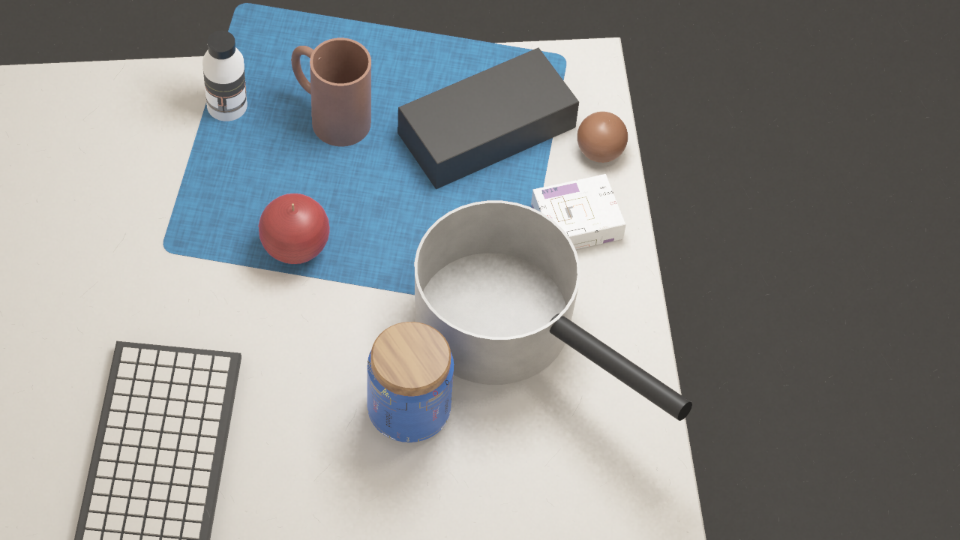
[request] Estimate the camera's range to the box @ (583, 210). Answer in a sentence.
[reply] From the viewpoint of this photo, the box @ (583, 210) is 7.3 feet away.
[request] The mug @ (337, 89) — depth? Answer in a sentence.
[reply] The mug @ (337, 89) appears at a camera distance of 7.2 feet.
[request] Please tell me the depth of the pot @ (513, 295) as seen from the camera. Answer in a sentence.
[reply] The distance between the camera and the pot @ (513, 295) comes out to 7.2 feet.
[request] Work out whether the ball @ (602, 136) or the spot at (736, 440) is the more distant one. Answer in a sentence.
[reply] Between the ball @ (602, 136) and the spot at (736, 440), the one lying at greater depth is the spot at (736, 440).
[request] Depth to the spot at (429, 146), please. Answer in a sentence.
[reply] Seen from the camera, the spot at (429, 146) lies at a depth of 7.3 feet.
